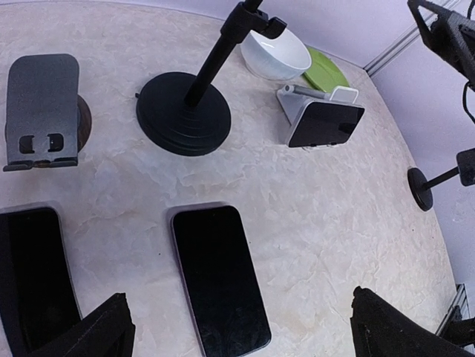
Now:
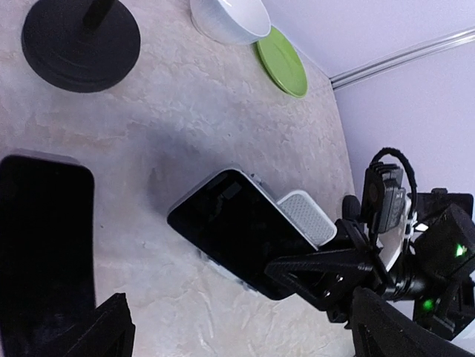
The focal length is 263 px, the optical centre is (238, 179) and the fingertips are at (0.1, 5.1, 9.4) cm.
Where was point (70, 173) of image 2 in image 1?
[223, 212]
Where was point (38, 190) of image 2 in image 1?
[206, 229]
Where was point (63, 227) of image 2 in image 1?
[229, 250]
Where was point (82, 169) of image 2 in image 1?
[229, 207]
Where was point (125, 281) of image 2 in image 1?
[273, 275]
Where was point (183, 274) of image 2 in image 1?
[308, 261]
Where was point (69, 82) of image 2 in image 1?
[195, 150]
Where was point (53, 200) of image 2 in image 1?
[217, 233]
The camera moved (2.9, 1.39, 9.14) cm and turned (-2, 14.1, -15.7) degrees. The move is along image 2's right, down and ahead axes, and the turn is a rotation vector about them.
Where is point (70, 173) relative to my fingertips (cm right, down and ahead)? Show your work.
Match in image 1: (223, 212)
Lens distortion: too large to triangulate
Depth by eye ≈ 15.1 cm
Right of the camera ≈ -11.2 cm
Down from the camera ≈ -0.4 cm
Offset = (right, down, depth) − fingertips = (-11.2, -0.4, 15.1) − (0.1, 5.1, 9.4) = (-11.3, -5.5, 5.7) cm
Would the fingertips close on that exact spot? no
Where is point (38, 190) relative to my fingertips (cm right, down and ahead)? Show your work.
Match in image 1: (206, 229)
Lens distortion: too large to triangulate
Depth by eye ≈ 13.3 cm
Right of the camera ≈ -12.6 cm
Down from the camera ≈ 0.7 cm
Offset = (right, down, depth) − fingertips = (-12.6, 0.7, 13.3) − (0.1, 5.1, 9.4) = (-12.7, -4.4, 3.9) cm
Would the fingertips close on that exact spot? no
